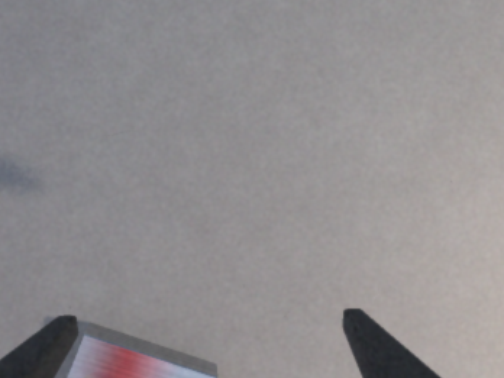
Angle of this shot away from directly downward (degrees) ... 12
